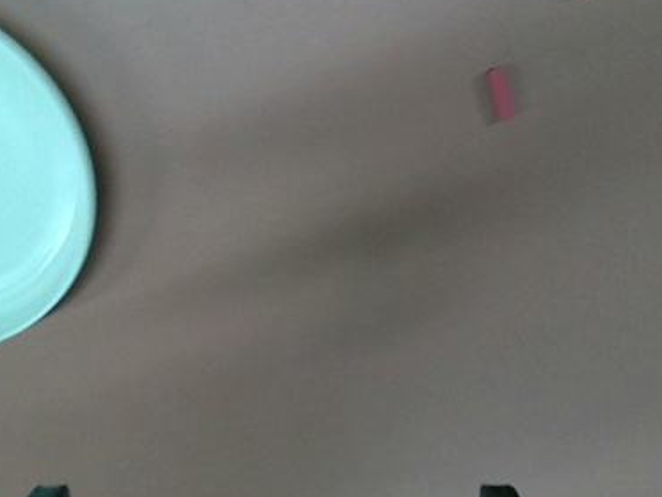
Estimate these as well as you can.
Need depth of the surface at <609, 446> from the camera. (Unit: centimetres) 45.8 cm
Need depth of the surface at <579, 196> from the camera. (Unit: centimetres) 39.6 cm
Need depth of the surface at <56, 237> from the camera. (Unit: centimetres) 38.0 cm
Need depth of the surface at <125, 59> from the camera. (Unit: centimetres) 35.8 cm
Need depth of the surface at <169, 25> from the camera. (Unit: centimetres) 35.3 cm
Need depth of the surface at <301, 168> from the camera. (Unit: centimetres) 38.3 cm
